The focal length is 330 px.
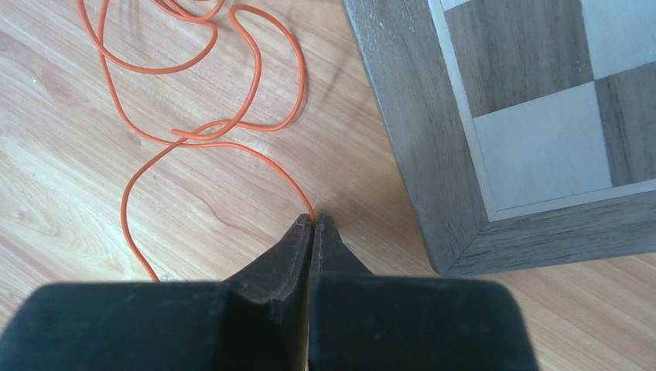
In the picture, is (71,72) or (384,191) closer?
(384,191)

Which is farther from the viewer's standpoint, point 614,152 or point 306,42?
point 306,42

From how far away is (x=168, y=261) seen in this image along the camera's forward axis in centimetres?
19.0

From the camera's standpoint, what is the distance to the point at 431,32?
0.302 feet

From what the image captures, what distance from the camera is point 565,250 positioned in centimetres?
10.2

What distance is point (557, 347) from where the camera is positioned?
141 millimetres

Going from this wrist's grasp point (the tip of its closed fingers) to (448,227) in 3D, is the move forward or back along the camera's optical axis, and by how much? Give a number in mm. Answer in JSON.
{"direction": "back", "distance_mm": 39}

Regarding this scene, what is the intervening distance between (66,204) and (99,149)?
52mm

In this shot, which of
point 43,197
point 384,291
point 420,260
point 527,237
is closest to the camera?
point 384,291

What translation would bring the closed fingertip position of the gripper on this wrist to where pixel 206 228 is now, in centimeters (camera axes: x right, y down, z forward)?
(-5.6, 0.5, 2.4)

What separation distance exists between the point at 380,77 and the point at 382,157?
4.1 centimetres

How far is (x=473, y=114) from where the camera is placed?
0.316 feet

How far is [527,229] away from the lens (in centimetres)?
10.3

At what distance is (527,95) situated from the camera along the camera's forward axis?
0.091 meters

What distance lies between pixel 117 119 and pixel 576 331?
9.10 inches

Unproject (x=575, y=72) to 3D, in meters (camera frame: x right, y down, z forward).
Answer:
(0.065, -0.029, 0.086)

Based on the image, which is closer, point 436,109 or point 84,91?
point 436,109

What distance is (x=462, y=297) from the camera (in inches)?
1.28

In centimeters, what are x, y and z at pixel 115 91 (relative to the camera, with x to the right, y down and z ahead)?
(-10.2, -4.5, 16.0)

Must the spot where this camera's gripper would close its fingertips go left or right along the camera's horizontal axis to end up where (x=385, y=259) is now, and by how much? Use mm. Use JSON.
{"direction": "right", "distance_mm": 33}

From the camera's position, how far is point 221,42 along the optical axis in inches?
5.37

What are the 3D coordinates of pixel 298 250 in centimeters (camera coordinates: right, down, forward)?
(-0.8, 2.0, 9.9)

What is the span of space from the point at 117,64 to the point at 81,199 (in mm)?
88

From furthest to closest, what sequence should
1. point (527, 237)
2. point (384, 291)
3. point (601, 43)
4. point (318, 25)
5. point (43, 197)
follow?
point (43, 197) > point (318, 25) > point (527, 237) > point (601, 43) > point (384, 291)

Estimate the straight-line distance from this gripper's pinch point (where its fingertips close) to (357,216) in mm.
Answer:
21
